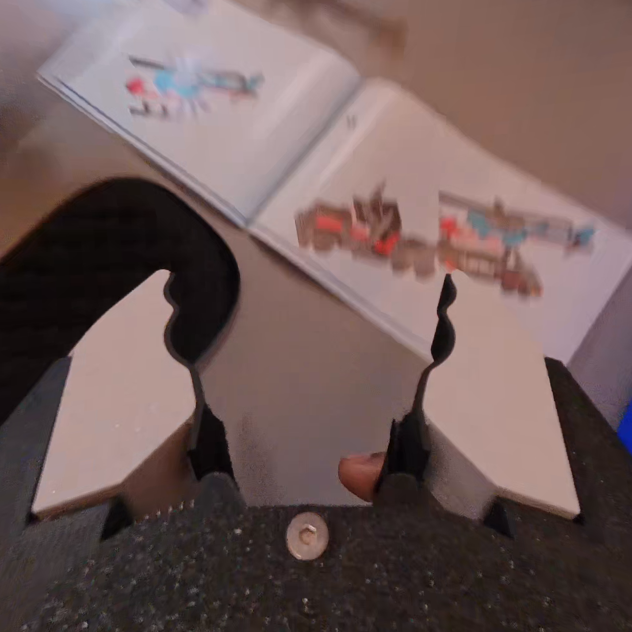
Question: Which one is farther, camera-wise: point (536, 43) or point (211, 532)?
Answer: Point (536, 43)

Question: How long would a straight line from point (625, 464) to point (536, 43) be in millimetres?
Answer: 271 mm

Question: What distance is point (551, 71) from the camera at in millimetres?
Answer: 216 mm

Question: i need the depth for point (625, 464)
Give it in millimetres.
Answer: 66 mm

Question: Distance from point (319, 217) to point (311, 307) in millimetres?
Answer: 54 mm

